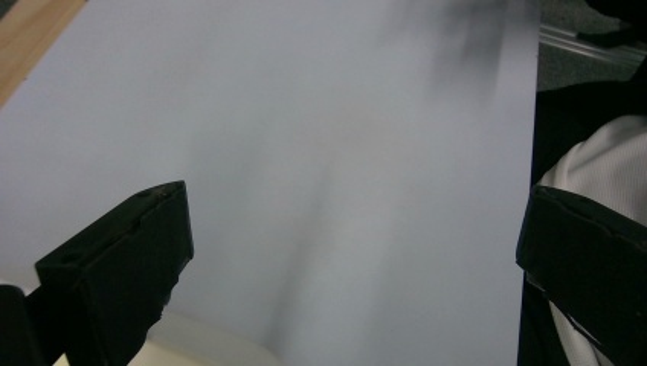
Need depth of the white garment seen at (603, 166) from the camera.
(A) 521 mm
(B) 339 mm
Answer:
(B) 339 mm
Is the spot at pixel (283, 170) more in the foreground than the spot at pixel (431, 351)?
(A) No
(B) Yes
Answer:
(A) No
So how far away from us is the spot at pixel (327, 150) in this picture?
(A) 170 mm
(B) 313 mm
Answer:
(B) 313 mm
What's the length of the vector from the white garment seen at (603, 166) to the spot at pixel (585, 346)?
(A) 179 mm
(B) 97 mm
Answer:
(A) 179 mm
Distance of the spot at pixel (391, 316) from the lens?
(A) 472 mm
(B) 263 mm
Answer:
(B) 263 mm
